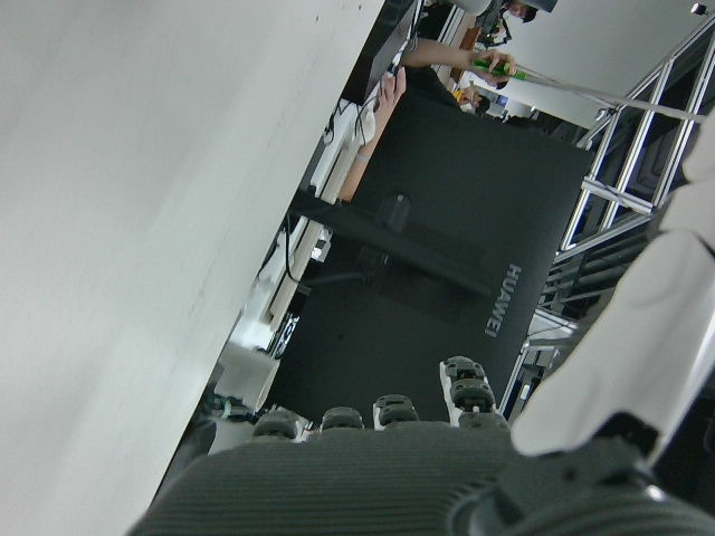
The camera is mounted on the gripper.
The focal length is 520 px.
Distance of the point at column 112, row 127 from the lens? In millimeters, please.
Estimated at 241 mm.
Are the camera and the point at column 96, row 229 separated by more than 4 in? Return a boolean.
True
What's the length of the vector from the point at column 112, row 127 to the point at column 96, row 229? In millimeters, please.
approx 53 mm
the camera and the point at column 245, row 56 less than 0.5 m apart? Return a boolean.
True
